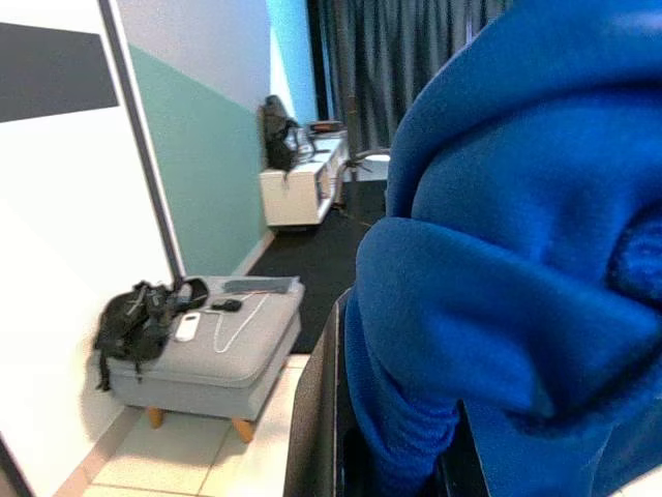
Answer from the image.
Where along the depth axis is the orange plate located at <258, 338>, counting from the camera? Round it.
I can't answer that: there isn't an orange plate in the photo.
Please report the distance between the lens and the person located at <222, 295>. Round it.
I'd need a view that shows the person, and this one doesn't.
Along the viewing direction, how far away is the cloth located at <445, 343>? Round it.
Looks like 6 cm.
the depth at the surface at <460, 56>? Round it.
Approximately 6 cm.
